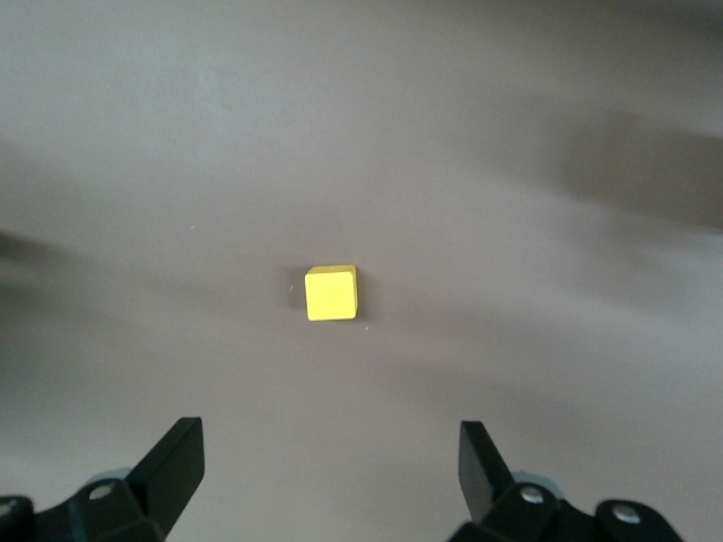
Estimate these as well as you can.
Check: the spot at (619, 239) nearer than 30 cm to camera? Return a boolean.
False
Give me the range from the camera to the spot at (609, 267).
48.2 cm
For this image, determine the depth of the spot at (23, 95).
47.6 cm
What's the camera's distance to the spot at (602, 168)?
46.4 cm
